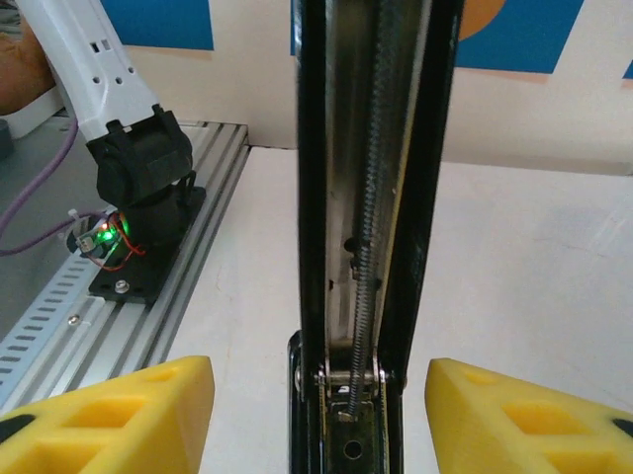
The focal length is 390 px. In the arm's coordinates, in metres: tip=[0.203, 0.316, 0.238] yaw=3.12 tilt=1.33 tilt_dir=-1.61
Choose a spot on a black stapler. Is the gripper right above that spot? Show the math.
Black stapler: at (371, 197)
Spot straight below the gripper: (320, 375)
Error right in the picture ≈ 0.005 m
Error up in the picture ≈ 0.002 m
Picture right, in the arm's axes = (cos(yaw), sin(yaw)) = (cos(3.12), sin(3.12)) = (-1.000, 0.022)
Picture up, in the arm's axes = (-sin(yaw), cos(yaw)) = (-0.022, -1.000)
Move = error right × picture right + error up × picture up = 0.005 × (-1.000, 0.022) + 0.002 × (-0.022, -1.000) = (-0.005, -0.002) m
Target = tip + move = (0.203, 0.316) + (-0.005, -0.002) = (0.198, 0.314) m
Length of the move = √((-0.005)² + (-0.002)²) = 0.005 m
Lined up (within 0.02 m)? 0.005 < 0.02, so yes
